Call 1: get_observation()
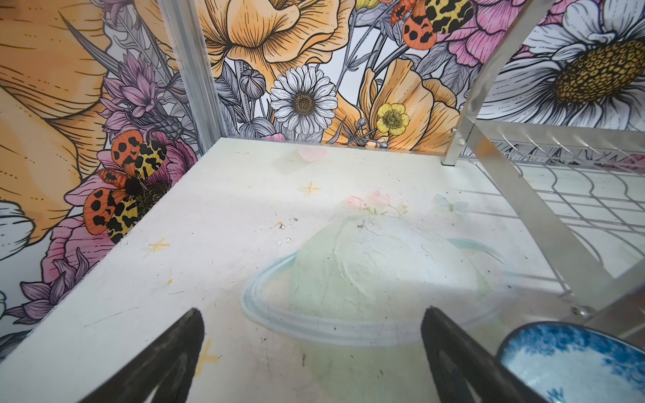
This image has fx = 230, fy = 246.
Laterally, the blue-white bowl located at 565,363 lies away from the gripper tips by 15.4 centimeters to the right.
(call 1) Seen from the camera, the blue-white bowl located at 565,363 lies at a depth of 13.8 centimeters.
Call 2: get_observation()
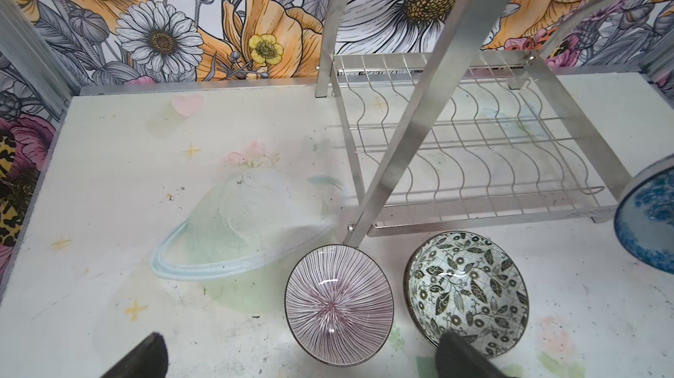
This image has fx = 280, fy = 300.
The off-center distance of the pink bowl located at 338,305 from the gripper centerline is 4.3 centimeters to the right.
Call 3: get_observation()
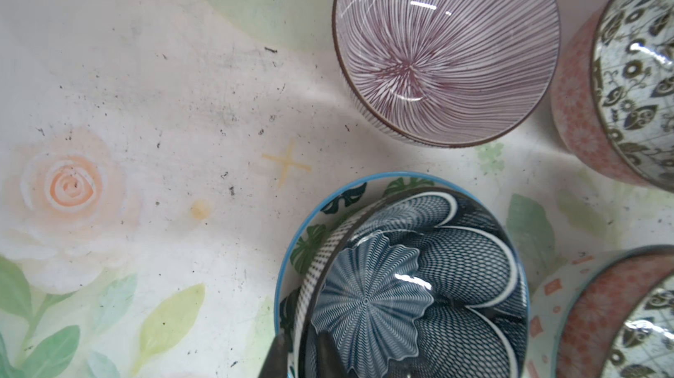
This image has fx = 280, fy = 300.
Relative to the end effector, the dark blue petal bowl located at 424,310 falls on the right.
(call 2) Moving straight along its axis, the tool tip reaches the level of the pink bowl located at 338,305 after 17.8 centimeters.
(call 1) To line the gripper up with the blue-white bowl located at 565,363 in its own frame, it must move 6.0 centimeters down.
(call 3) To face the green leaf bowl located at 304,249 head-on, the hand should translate 0.1 centimeters to the right and 0.6 centimeters up.
